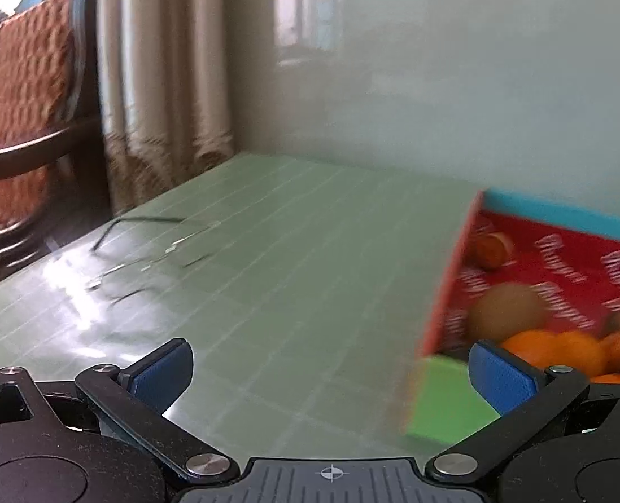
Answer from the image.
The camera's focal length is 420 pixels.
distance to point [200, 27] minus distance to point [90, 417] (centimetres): 46.9
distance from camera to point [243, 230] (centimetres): 40.6
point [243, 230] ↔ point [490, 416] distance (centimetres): 29.4
